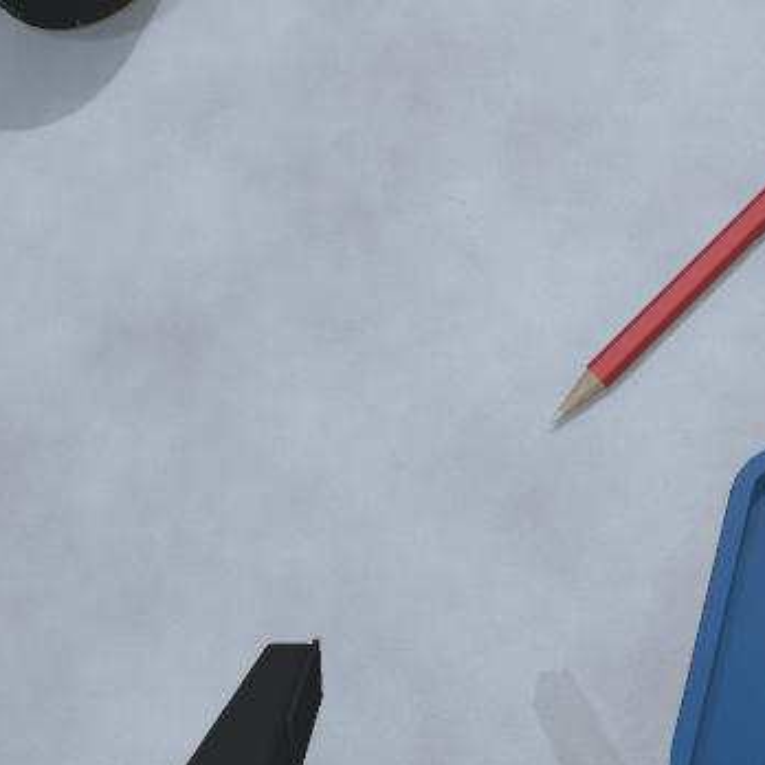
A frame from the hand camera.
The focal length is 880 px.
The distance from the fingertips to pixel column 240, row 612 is 13.1 cm.
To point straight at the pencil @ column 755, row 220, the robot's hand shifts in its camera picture up.
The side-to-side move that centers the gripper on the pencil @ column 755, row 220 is 5.5 cm right.
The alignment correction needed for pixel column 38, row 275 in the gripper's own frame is 14.0 cm left and 3.4 cm up.
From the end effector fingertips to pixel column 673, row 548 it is 9.2 cm.
